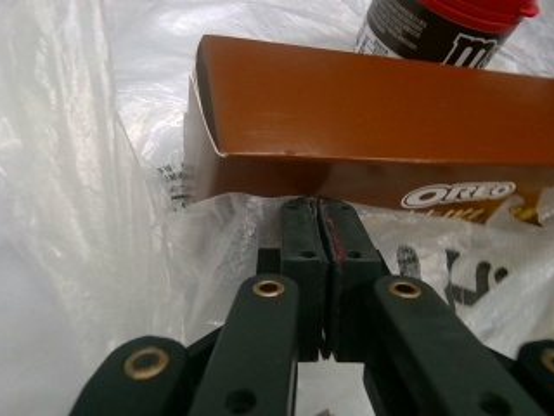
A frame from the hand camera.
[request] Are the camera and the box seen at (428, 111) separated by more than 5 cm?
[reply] yes
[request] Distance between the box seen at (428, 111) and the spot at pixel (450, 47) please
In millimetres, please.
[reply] 81 mm
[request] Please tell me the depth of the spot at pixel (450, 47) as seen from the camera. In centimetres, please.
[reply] 16.2 cm
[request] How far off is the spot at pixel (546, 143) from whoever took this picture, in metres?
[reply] 0.112 m
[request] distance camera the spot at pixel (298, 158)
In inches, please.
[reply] 3.2 in
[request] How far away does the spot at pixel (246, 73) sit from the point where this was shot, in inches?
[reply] 3.6 in
